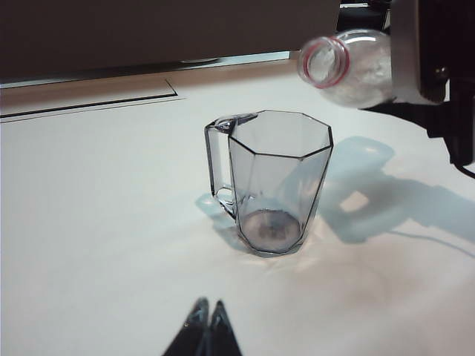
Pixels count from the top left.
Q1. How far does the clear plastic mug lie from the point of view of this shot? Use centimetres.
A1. About 23 centimetres

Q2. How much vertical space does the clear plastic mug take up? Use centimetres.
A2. About 10 centimetres

